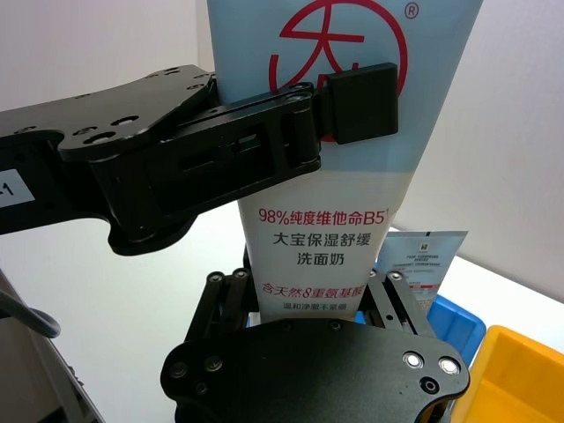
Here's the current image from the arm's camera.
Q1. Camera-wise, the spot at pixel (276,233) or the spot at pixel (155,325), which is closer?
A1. The spot at pixel (276,233)

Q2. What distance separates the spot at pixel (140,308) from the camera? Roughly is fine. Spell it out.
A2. Four hundred fourteen millimetres

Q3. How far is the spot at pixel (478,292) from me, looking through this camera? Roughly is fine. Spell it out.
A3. Four hundred ninety-four millimetres

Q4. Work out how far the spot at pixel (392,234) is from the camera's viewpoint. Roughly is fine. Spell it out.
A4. Two hundred seventy-four millimetres

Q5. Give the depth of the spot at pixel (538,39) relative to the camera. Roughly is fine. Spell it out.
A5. Four hundred one millimetres

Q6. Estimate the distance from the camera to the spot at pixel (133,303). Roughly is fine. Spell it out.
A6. Four hundred twenty-one millimetres

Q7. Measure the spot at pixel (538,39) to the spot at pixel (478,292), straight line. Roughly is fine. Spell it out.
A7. Three hundred thirty-two millimetres

